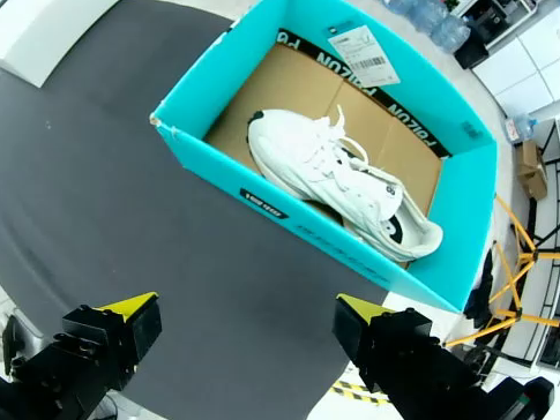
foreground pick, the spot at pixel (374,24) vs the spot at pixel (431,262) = spot at pixel (374,24)
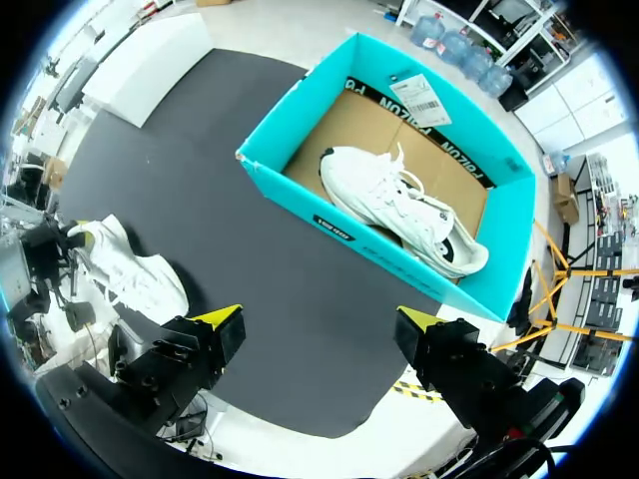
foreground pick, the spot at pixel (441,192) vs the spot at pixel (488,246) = spot at pixel (488,246)
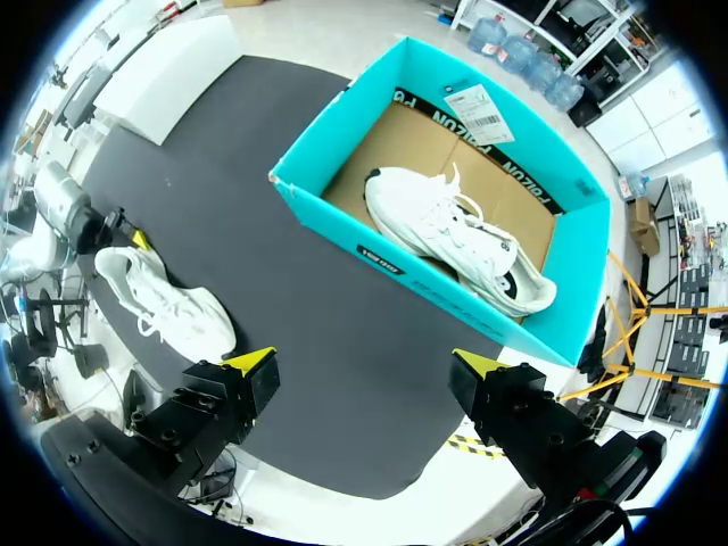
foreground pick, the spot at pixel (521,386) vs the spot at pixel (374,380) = spot at pixel (521,386)
